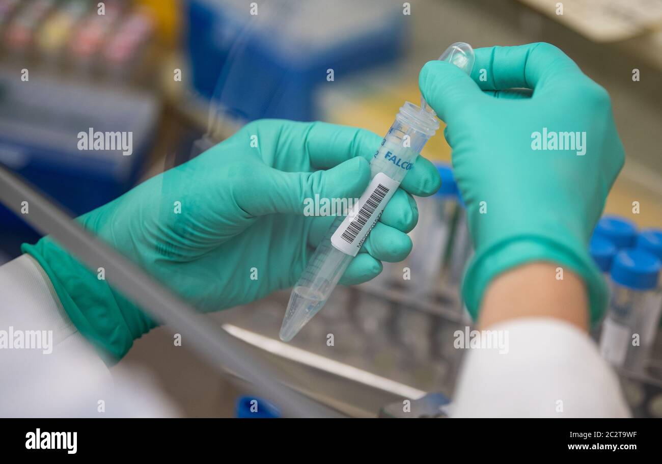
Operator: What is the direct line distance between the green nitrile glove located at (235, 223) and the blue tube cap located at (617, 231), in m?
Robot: Somewhere around 0.176 m.
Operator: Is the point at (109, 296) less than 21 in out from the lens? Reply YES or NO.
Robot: YES
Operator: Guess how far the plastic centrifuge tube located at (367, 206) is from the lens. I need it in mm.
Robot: 327 mm, roughly.
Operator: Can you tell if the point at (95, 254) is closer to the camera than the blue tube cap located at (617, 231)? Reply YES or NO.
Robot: YES
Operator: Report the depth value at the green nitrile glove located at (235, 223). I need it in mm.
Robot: Depth: 357 mm.
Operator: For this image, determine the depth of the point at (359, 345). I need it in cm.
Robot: Roughly 41.6 cm from the viewpoint.
